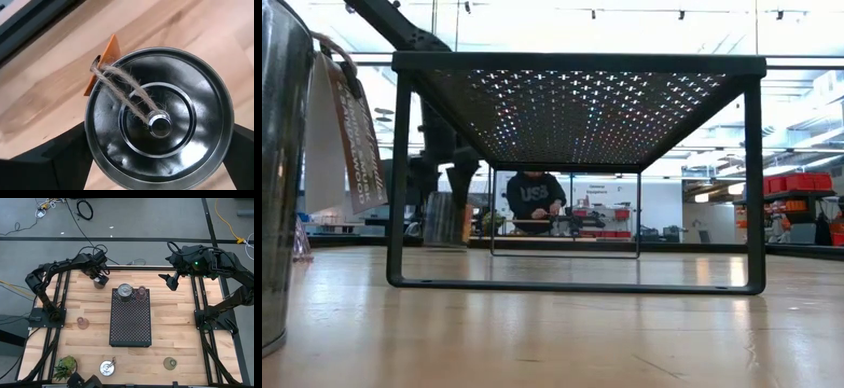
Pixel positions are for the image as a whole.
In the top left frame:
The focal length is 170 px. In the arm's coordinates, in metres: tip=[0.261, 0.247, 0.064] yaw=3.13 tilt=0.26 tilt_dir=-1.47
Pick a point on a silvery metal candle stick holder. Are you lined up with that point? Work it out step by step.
Silvery metal candle stick holder: at (159, 113)
Going straight down, the gripper lands at: (157, 126)
Offset right in the image ≈ -0.001 m
Offset up in the image ≈ 0.014 m
Image right, in the arm's axes = (cos(yaw), sin(yaw)) = (cos(3.13), sin(3.13)) = (-1.000, 0.012)
Image up, in the arm's axes = (-sin(yaw), cos(yaw)) = (-0.012, -1.000)
Move = offset right × image right + offset up × image up = -0.001 × (-1.000, 0.012) + 0.014 × (-0.012, -1.000) = (0.001, -0.014) m
New position = tip + move = (0.261, 0.247) + (0.001, -0.014) = (0.262, 0.233) m
Distance to move = √(0.001² + (-0.014)²) = 0.014 m
Lined up (within 0.02 m)? 0.014 < 0.02, so yes
